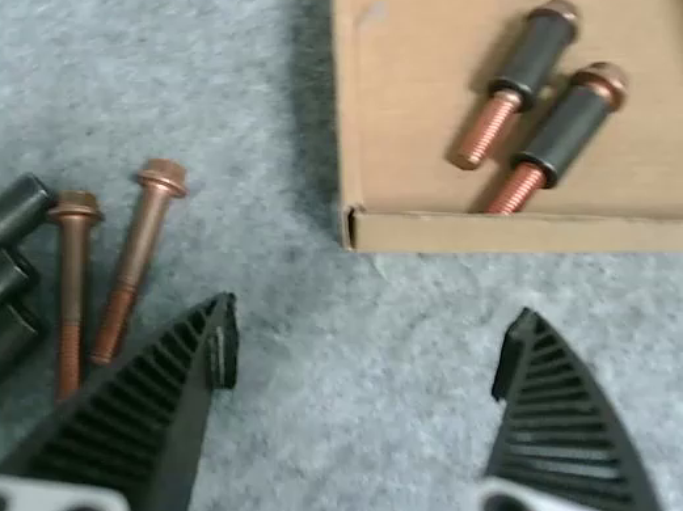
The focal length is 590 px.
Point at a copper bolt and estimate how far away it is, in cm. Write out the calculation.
Location: (163, 174)
Edges: (121, 342), (168, 160)
Size in the image = sqrt((168 - 121)^2 + (342 - 160)^2) = 188 px
Physical size: about 6.7 cm
Depth = focal length * physical size / size in the image = 590 * 6.7 / 188 = 21.0 cm
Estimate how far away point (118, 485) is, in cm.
7.8
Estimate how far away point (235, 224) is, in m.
0.220
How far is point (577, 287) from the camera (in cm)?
19.8
